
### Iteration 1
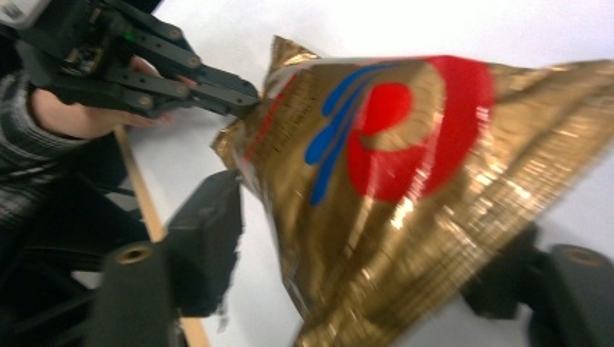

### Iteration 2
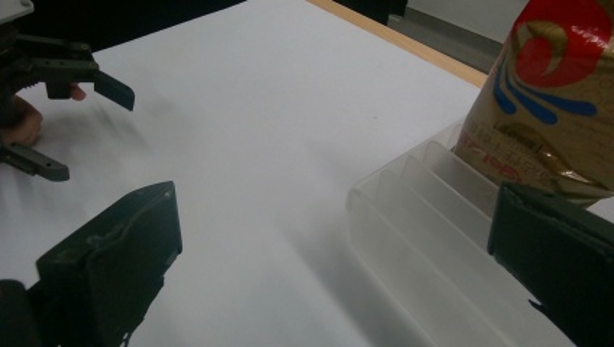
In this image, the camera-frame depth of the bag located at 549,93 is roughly 0.14 m.
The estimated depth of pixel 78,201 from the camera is 0.28 m.
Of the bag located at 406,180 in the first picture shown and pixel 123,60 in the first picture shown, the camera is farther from pixel 123,60 in the first picture shown.
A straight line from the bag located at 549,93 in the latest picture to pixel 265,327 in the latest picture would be 0.21 m long.
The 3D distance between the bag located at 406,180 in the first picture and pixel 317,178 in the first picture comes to 0.03 m.
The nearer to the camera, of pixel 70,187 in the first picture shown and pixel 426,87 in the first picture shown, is pixel 426,87 in the first picture shown.
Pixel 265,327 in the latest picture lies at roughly 0.21 m from the camera.
